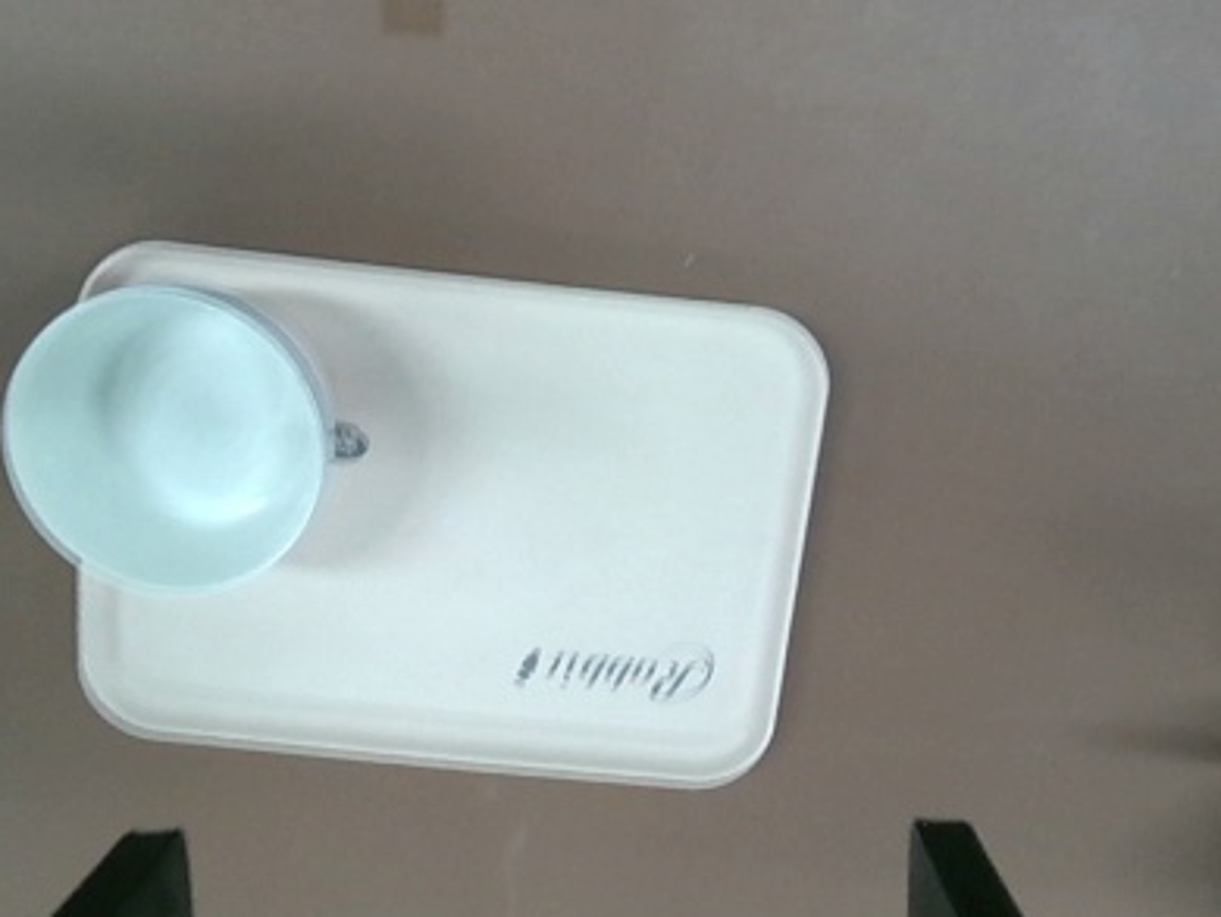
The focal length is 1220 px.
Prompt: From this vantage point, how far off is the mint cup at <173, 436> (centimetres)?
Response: Approximately 49.7 centimetres

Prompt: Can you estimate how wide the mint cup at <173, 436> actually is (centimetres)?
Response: Approximately 12.1 centimetres

